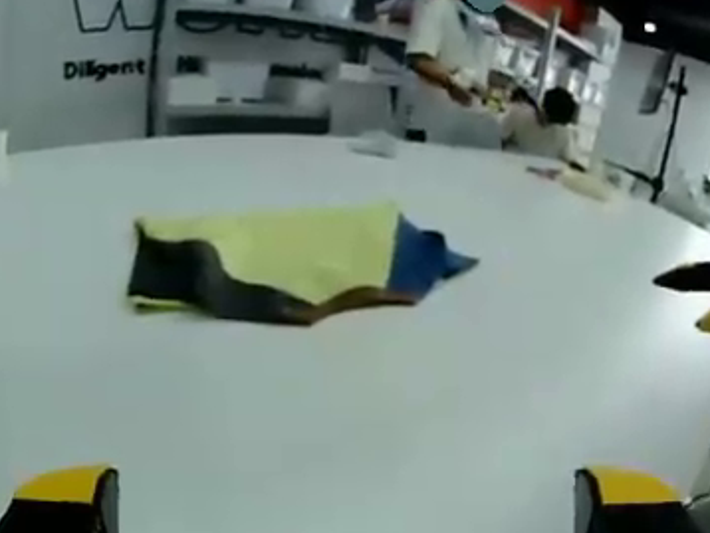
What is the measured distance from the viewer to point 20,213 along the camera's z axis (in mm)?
475

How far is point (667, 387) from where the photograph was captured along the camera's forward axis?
1.129 feet

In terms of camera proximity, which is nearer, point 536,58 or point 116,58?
point 116,58

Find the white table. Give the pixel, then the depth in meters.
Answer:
(304, 486), 0.215 meters

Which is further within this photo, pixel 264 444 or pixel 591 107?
pixel 591 107

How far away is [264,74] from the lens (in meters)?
2.328

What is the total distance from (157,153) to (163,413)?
750 mm

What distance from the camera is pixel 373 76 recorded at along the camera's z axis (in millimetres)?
2446

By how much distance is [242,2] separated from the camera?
6.061 ft

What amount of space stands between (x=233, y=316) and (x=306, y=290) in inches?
3.27

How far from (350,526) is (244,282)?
0.842 ft

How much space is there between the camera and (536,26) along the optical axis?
10.208 feet

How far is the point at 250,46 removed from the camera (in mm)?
2485

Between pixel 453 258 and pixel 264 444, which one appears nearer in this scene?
pixel 264 444

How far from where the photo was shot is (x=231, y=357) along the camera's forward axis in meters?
0.305

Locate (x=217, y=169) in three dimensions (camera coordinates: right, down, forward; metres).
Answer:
(-0.260, -0.186, 0.755)

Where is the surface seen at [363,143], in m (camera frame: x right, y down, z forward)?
(0.024, -0.327, 1.088)

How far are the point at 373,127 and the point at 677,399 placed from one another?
7.778 ft
